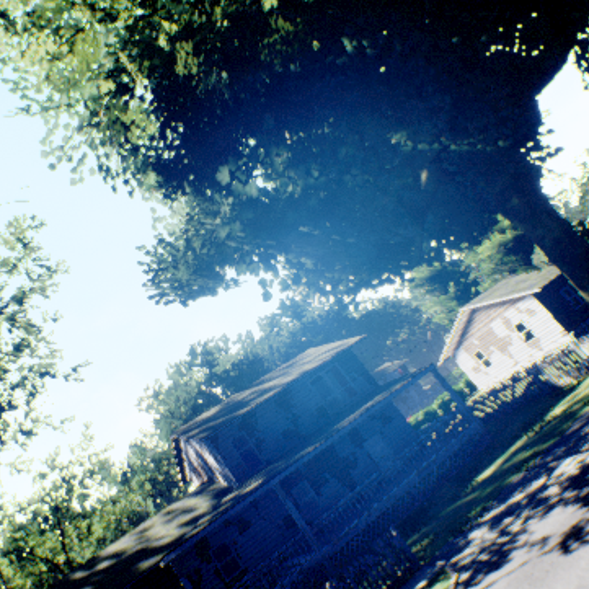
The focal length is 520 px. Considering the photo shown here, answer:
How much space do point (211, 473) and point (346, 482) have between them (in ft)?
25.5

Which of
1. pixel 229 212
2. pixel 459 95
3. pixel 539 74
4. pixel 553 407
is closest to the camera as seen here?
pixel 459 95

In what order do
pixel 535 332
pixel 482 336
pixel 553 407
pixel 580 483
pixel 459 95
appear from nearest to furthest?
pixel 580 483 → pixel 459 95 → pixel 553 407 → pixel 535 332 → pixel 482 336

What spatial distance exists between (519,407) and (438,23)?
64.6ft

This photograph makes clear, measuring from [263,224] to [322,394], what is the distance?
55.2 ft

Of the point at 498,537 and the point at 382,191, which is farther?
the point at 382,191

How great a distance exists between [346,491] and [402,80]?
64.3 feet

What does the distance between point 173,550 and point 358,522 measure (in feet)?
24.8

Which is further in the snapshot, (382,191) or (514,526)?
(382,191)

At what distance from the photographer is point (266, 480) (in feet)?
70.6

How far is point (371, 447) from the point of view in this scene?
2897 centimetres

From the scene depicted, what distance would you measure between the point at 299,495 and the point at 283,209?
2386 cm

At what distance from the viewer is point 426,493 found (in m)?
23.2

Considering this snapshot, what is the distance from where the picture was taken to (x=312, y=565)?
20.4 metres

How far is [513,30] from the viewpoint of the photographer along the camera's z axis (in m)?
22.1

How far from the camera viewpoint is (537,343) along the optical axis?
37663 millimetres

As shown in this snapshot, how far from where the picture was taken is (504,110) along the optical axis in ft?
60.6

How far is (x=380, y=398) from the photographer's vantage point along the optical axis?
2481cm

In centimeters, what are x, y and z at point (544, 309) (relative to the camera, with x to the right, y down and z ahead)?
(1624, 103, 3611)

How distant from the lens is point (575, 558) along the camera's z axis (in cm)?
984

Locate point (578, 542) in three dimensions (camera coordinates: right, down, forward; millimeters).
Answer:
(5350, 4741, 10351)

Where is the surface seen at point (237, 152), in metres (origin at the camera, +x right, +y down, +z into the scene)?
(-2.48, -5.92, 21.94)

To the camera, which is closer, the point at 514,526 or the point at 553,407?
the point at 514,526
